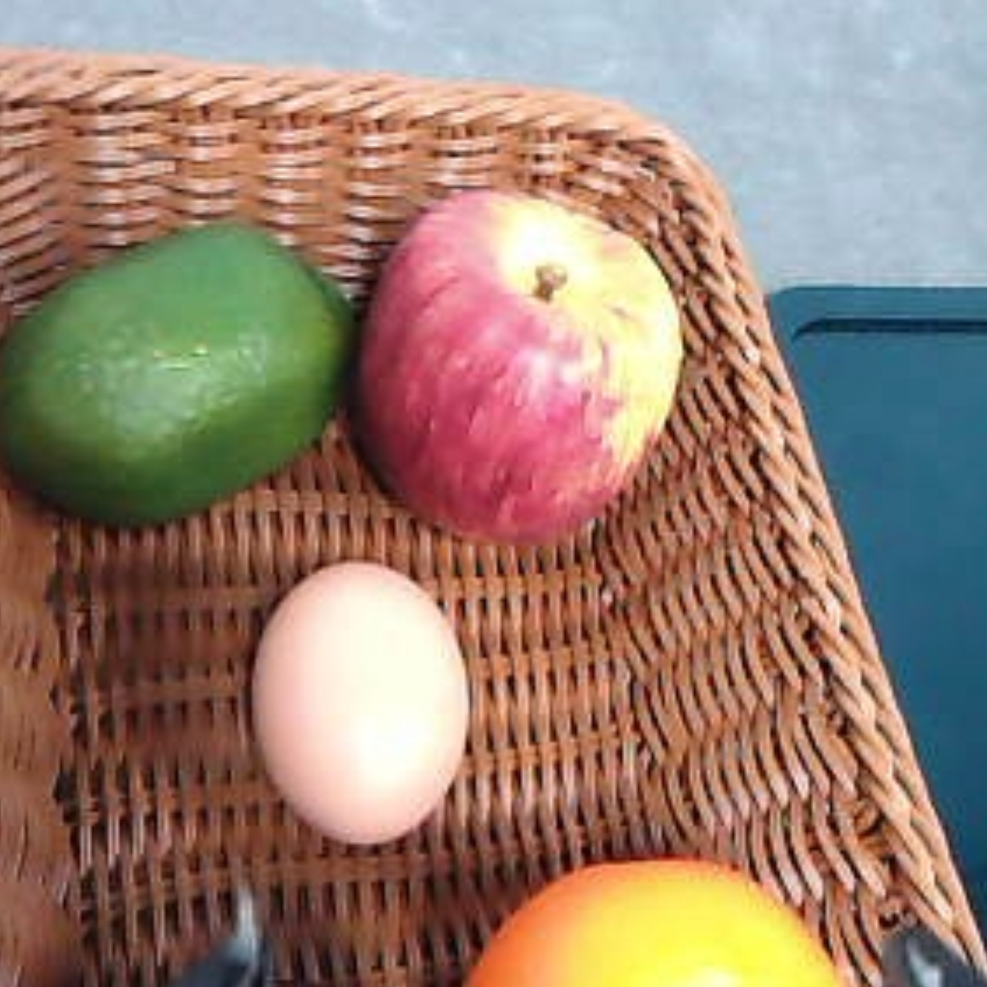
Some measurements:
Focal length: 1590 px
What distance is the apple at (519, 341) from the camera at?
12.9 inches

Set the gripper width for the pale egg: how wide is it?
1.7 inches

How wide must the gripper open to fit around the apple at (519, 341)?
2.6 inches

